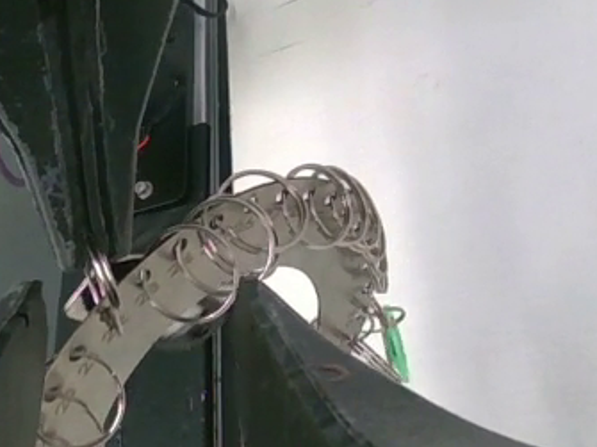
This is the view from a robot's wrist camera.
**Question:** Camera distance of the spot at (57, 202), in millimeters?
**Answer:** It's about 138 millimeters away.

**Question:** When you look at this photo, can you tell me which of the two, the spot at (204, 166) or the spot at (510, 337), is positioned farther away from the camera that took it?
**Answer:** The spot at (204, 166).

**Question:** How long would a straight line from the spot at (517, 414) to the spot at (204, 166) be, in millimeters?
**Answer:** Looks like 263 millimeters.

